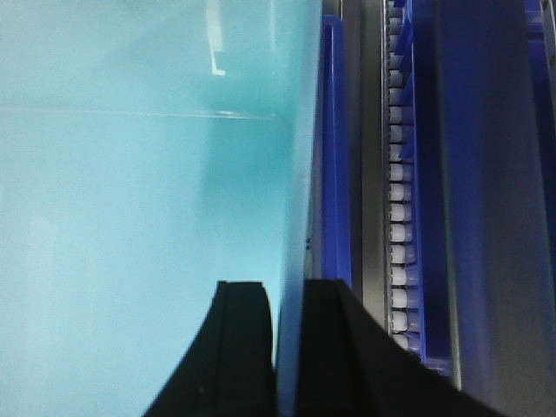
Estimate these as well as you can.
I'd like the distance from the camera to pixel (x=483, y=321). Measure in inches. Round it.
Close to 7 in.
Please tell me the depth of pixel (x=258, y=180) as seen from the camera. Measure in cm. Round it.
Roughly 23 cm.
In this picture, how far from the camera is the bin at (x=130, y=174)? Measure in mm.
The bin at (x=130, y=174) sits about 217 mm away.
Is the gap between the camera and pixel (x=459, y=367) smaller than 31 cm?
yep
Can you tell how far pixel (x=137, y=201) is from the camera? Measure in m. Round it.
I'd estimate 0.21 m.
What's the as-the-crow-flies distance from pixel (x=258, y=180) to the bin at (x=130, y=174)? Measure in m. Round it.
0.06 m or so.
